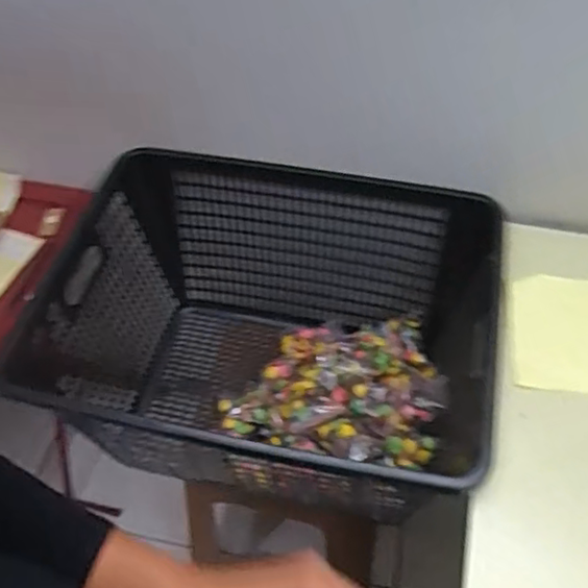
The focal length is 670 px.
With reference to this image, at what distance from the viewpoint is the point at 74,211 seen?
3.535 ft

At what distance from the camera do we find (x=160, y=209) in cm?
107.0

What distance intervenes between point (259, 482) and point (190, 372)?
26.3 centimetres

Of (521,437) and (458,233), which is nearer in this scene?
(521,437)

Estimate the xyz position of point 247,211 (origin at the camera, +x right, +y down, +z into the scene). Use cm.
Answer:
(-7.2, -13.0, 104.1)

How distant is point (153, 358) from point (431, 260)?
19.64 inches

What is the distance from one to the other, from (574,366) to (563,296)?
10.1 cm

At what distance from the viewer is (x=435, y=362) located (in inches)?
40.62

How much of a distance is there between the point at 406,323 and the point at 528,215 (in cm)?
25.0

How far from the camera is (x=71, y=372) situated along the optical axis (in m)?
0.913

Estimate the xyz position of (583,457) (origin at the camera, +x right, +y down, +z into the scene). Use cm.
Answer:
(32.4, 18.2, 75.5)

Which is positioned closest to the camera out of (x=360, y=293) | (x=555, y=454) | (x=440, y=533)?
(x=555, y=454)

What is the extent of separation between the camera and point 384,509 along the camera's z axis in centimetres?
90.8

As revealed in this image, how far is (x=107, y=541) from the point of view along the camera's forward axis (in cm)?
43.8

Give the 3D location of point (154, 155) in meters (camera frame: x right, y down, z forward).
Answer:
(-0.208, -0.207, 0.996)

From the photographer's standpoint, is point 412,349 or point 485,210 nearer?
point 485,210

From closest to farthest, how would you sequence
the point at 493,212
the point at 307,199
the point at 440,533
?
the point at 493,212 < the point at 307,199 < the point at 440,533

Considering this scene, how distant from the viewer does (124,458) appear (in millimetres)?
970

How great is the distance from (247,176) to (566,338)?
489mm

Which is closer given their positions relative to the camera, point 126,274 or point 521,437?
point 521,437

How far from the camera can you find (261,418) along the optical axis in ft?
3.362

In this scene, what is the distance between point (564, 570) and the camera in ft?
2.422

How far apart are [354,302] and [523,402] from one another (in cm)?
40.1
